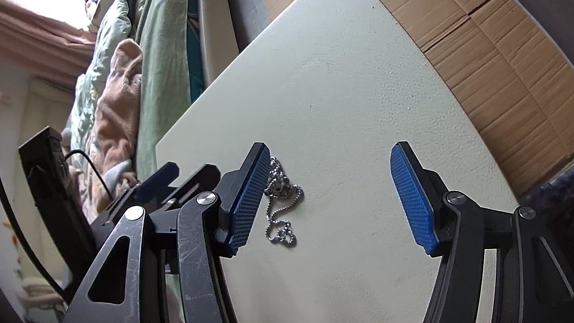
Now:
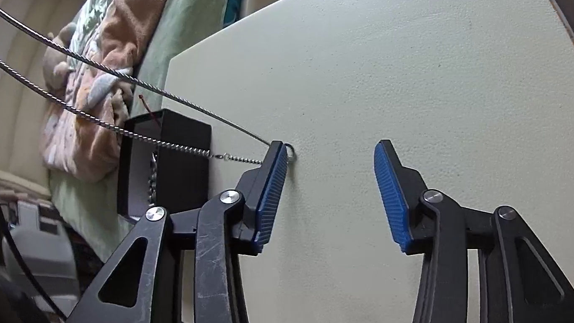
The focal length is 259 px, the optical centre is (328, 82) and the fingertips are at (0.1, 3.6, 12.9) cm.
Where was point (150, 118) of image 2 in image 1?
[153, 196]
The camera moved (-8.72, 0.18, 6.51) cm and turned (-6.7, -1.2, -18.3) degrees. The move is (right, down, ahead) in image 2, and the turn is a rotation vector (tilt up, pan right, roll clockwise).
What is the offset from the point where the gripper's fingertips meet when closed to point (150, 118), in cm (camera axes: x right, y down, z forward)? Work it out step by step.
Same point in image 1: (153, 196)
Lens distortion: too large to triangulate
Depth: about 21.4 cm
Right of the camera: about -17.9 cm
Down from the camera: about 3.6 cm
Offset = (right, down, depth) - fingertips = (-17.9, 3.6, 21.4) - (0.1, 3.6, 12.9) = (-18.0, 0.0, 8.5) cm
If I closed now, would that point be between the fingertips? no
